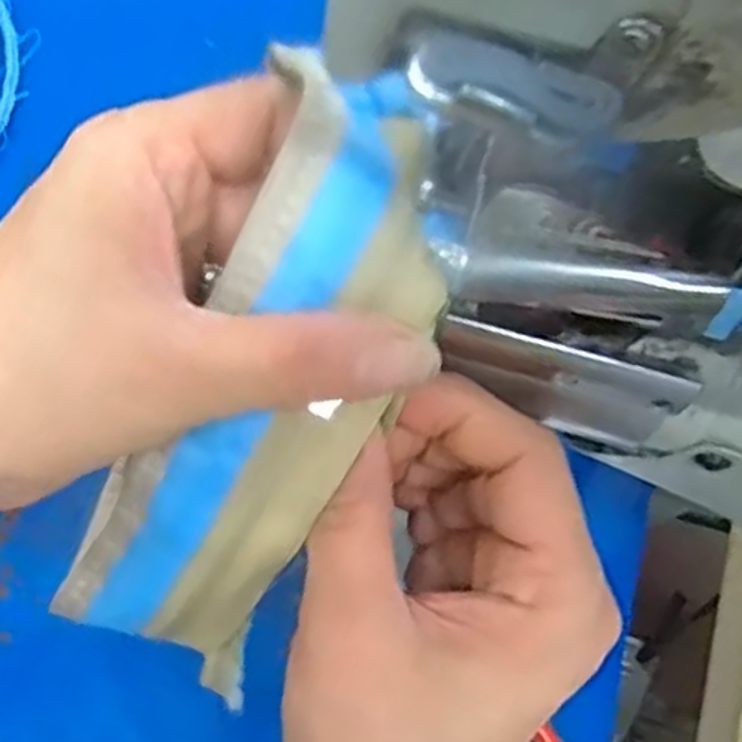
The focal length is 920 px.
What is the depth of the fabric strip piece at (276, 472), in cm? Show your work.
Opposite edges: (396, 77), (172, 645)
Real span: about 16.5 cm
Span in pixels = sqrt((396 - 172)^2 + (645 - 77)^2) = 611 px
Distance = focal length * real span / span in pixels = 920 * 16.5 / 611 = 24.8 cm
